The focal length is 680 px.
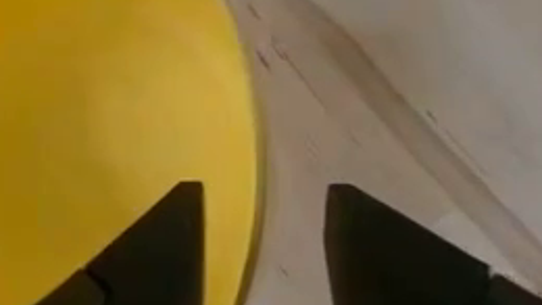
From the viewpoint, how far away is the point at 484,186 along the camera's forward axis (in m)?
0.21

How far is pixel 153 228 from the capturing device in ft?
0.28

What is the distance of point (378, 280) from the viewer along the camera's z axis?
84mm

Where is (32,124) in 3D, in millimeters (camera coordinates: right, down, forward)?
(-60, -7, 166)

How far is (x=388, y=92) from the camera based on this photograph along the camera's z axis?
213mm

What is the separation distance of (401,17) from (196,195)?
0.13m

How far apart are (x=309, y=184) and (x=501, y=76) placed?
0.219 ft

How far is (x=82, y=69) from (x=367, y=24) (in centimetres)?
9.3

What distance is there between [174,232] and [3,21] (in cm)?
9.7

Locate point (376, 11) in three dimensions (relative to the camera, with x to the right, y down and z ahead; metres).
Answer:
(0.032, -0.044, 0.211)

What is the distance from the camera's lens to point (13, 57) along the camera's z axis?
0.528ft

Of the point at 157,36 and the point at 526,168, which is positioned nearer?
the point at 157,36

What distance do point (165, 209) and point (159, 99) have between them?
68mm

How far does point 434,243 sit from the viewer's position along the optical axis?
0.09 meters

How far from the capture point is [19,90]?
0.16 m

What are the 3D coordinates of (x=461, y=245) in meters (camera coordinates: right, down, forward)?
(0.058, 0.028, 0.216)

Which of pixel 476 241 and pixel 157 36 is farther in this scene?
pixel 476 241

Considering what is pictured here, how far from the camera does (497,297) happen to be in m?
0.07

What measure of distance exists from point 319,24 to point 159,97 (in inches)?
2.94

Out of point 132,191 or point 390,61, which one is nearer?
point 132,191

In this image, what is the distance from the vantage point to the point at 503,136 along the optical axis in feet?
0.69
